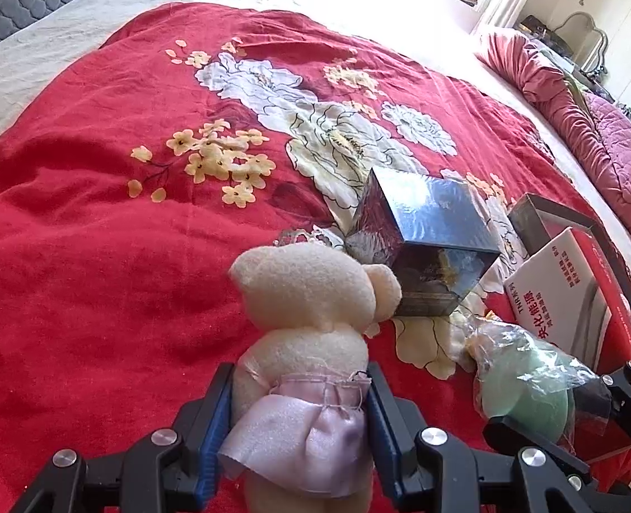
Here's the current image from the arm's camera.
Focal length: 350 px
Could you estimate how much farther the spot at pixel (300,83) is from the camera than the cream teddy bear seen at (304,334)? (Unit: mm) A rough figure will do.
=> 293
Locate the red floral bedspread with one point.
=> (80,227)
